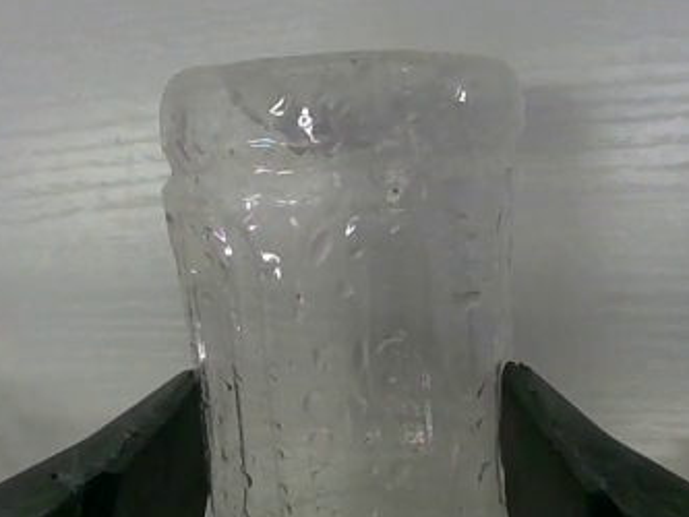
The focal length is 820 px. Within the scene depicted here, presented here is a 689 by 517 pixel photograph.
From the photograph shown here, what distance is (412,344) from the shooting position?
149 millimetres

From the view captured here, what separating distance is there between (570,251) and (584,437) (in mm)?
101

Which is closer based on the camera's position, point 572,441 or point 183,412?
point 572,441

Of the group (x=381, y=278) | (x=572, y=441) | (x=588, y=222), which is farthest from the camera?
(x=588, y=222)

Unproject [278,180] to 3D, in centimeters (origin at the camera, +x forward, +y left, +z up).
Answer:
(14.3, 1.1, 1.3)

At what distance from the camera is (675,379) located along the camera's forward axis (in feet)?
0.64

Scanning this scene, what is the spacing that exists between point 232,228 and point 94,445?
0.164 feet

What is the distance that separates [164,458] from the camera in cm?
11.4

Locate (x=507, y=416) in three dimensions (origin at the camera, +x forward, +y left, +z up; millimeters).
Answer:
(135, -27, -26)

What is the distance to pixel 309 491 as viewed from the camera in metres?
0.15

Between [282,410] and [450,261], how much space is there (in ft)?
0.13

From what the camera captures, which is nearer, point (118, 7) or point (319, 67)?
point (319, 67)

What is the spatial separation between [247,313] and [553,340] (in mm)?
88

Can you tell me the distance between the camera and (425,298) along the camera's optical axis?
14.9cm

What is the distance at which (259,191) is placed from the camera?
14.4 centimetres

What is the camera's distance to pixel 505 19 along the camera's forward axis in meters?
0.20

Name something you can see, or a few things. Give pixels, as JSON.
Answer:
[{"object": "clear bottle", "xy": [340, 234]}]

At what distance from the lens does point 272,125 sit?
142 millimetres
